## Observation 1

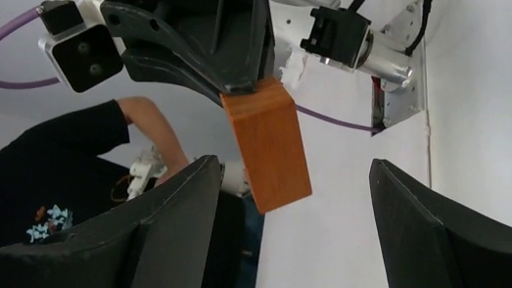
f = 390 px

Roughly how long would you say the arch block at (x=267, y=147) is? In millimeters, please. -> About 59 mm, I think.
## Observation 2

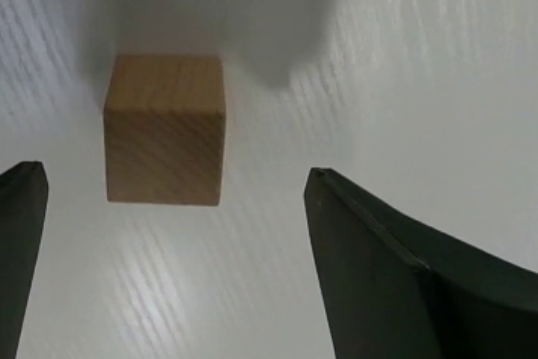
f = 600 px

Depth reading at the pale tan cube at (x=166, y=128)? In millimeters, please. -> It's roughly 143 mm from the lens.
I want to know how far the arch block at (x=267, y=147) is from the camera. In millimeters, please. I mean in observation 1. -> Close to 178 mm.
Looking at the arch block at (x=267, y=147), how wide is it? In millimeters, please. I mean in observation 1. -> 29 mm or so.
